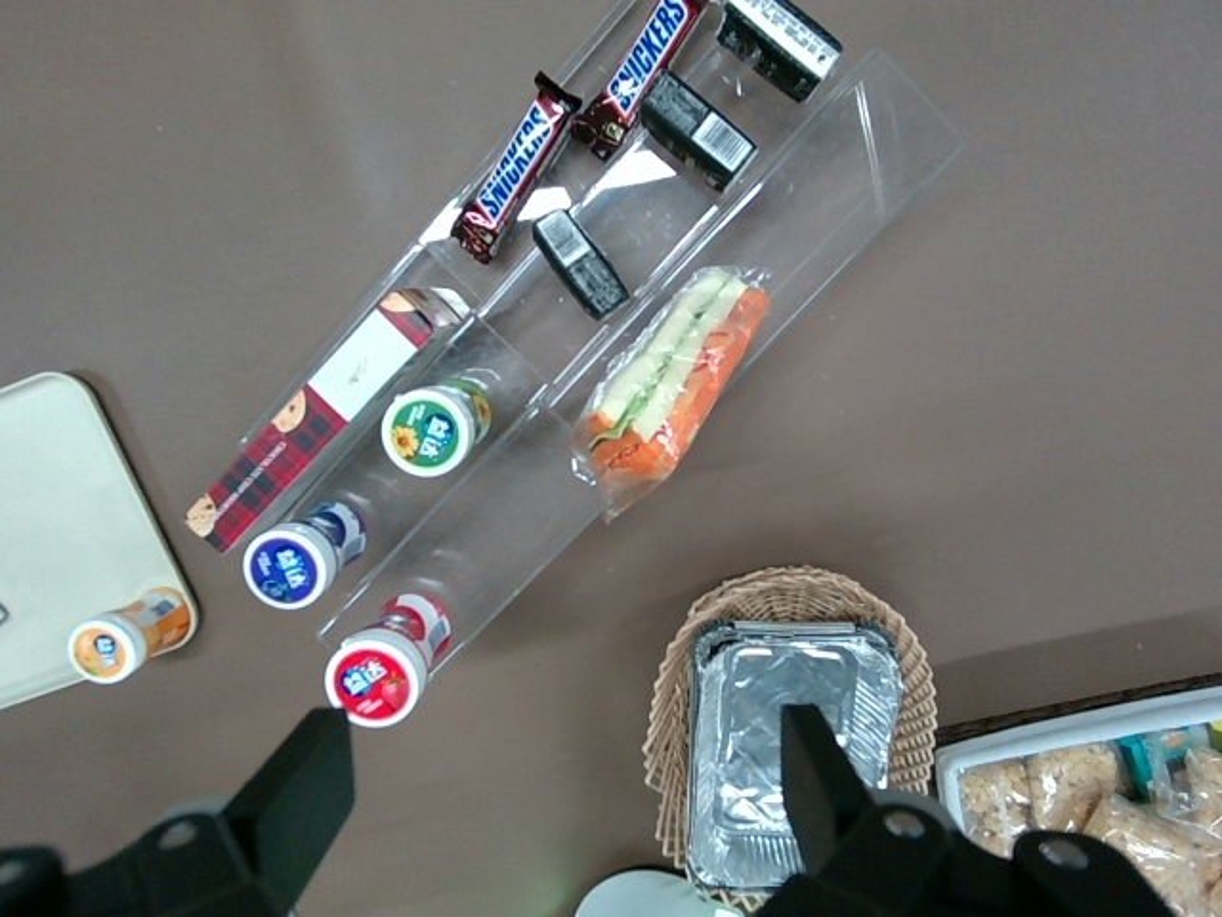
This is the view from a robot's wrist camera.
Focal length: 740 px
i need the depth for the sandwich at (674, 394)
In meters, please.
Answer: Its depth is about 0.383 m.
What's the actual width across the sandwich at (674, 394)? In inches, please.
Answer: roughly 2.2 in
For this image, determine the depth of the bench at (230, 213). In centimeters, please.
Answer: 59.9 cm, roughly.
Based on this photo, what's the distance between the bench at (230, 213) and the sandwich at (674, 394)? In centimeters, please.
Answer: About 44.3 cm.
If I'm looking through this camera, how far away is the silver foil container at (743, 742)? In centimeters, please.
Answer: About 60.7 cm from the camera.
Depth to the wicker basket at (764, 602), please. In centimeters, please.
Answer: It's roughly 60.8 cm from the lens.
